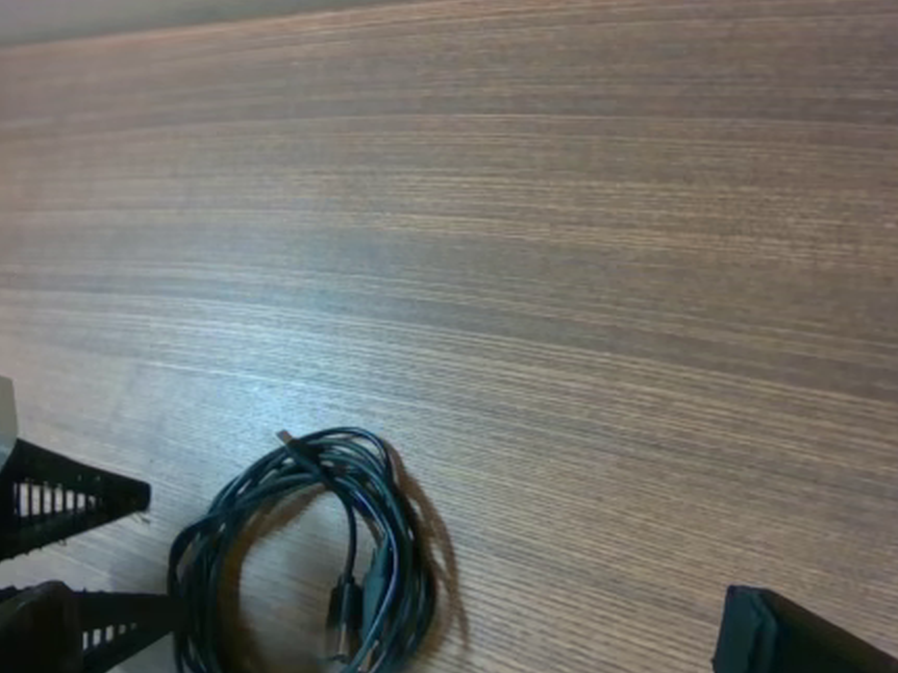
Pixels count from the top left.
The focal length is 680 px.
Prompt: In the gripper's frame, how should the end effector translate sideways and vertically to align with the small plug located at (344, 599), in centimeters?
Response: 2.8 left; 13.0 down

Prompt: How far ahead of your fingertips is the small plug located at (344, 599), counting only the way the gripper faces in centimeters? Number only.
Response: 14.3

